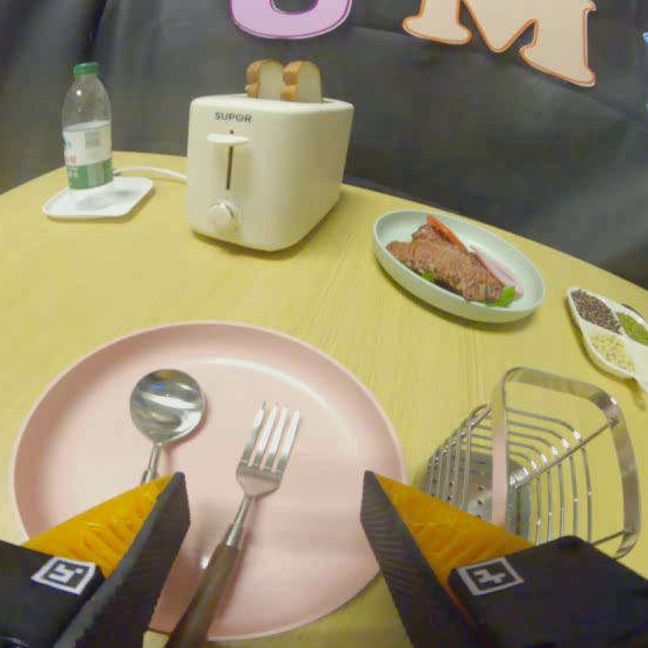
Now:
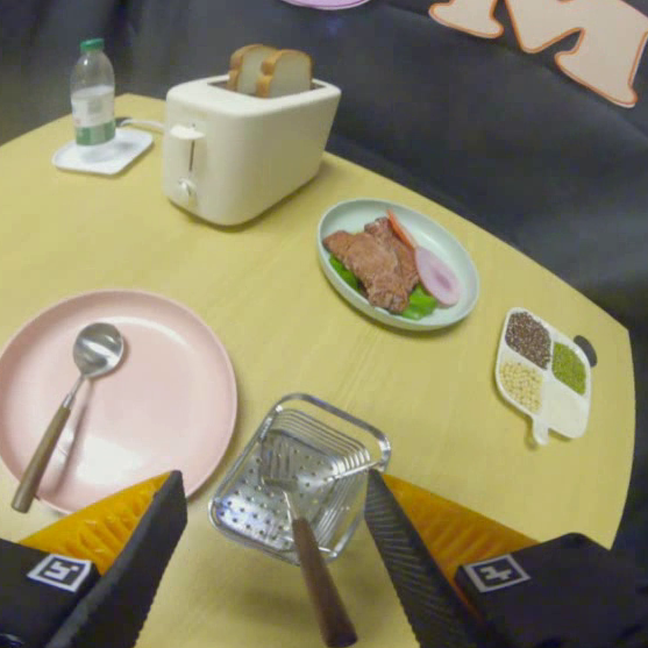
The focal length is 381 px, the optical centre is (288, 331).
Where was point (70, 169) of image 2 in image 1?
[67, 217]
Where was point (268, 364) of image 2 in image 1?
[389, 382]
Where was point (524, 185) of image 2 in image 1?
[524, 181]
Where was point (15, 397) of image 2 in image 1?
[53, 474]
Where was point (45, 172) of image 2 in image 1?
[38, 224]
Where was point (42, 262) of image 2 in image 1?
[58, 310]
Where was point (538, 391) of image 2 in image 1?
[626, 354]
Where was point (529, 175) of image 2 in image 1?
[527, 169]
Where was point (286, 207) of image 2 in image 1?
[325, 230]
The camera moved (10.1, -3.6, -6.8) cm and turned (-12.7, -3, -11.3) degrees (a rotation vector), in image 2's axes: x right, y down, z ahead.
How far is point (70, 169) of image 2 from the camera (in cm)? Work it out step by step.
In image 1: (67, 217)
Lens distortion: too large to triangulate
Estimated depth ≈ 45.0 cm
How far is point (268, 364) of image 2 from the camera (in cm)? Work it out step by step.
In image 1: (389, 382)
Lens distortion: too large to triangulate
Estimated depth ≈ 33.5 cm
